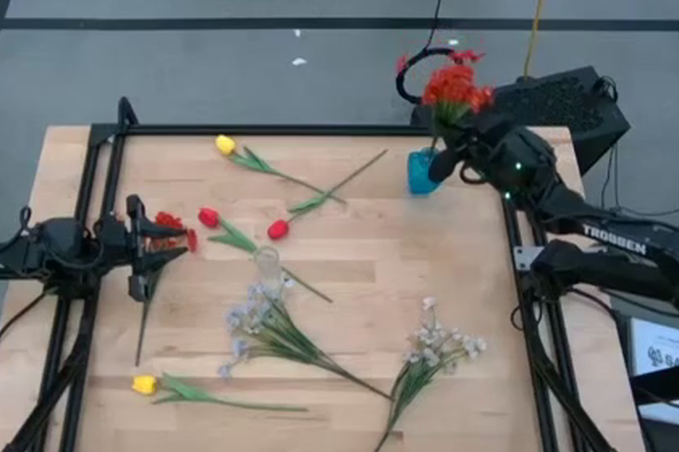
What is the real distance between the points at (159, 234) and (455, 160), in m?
0.523
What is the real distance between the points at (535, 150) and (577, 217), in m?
0.121
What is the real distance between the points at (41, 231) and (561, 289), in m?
0.894
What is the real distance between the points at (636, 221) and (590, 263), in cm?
13.7
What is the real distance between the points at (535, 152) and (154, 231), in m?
0.627
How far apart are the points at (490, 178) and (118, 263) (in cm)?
64.3
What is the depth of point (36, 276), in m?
0.862
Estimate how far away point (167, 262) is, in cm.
88.4
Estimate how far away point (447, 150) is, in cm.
86.9
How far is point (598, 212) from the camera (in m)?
0.776
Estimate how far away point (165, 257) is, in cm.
86.5
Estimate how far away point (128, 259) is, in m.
0.849
